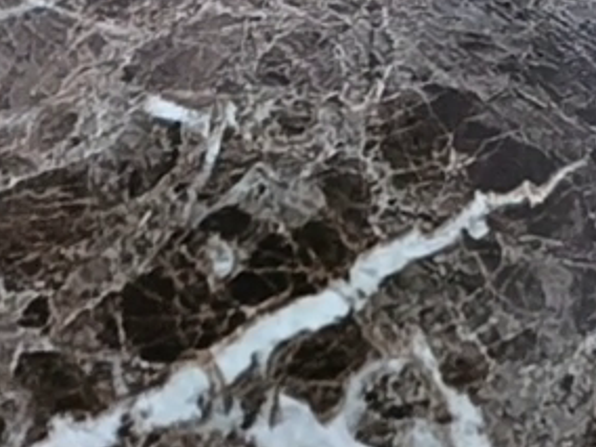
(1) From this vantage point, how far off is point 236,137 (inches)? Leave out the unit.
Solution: 4.7
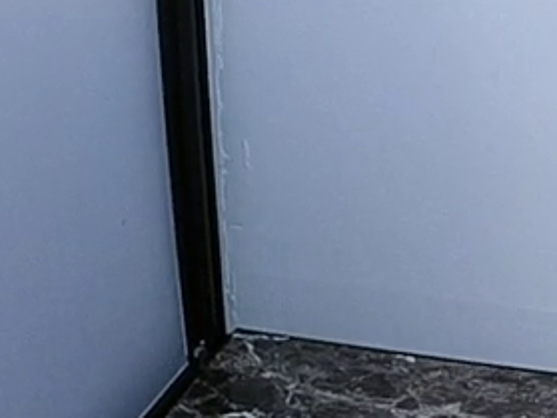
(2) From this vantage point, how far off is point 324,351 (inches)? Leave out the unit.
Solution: 22.2
